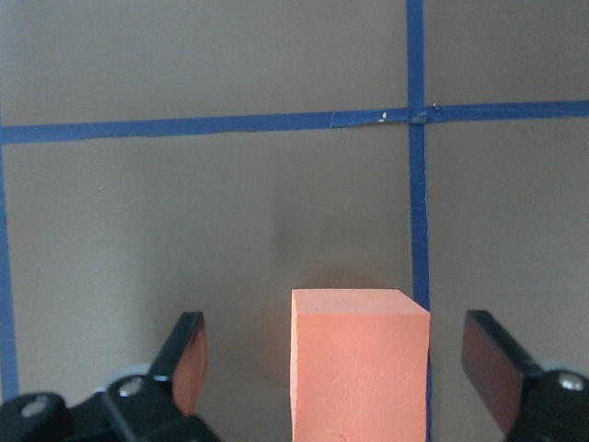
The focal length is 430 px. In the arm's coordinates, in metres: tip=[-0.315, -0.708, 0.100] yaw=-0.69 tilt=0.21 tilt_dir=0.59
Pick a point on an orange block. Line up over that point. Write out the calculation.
Orange block: pixel (359, 341)
Where the gripper would land: (322, 299)
Offset right in the picture ≈ 0.015 m
Offset up in the picture ≈ -0.016 m
Picture right, in the arm's axes = (cos(yaw), sin(yaw)) = (cos(-0.69), sin(-0.69)) = (0.771, -0.637)
Picture up, in the arm's axes = (-sin(yaw), cos(yaw)) = (0.637, 0.771)
Move = offset right · picture right + offset up · picture up = 0.015 · (0.771, -0.637) + (-0.016) · (0.637, 0.771) = (0.001, -0.022) m
Goal = tip + move = (-0.315, -0.708) + (0.001, -0.022) = (-0.314, -0.730) m
Length of the move = √(0.001² + (-0.022)²) = 0.022 m
Lined up to begin with (within 0.02 m)? 0.022 ≥ 0.02, so no
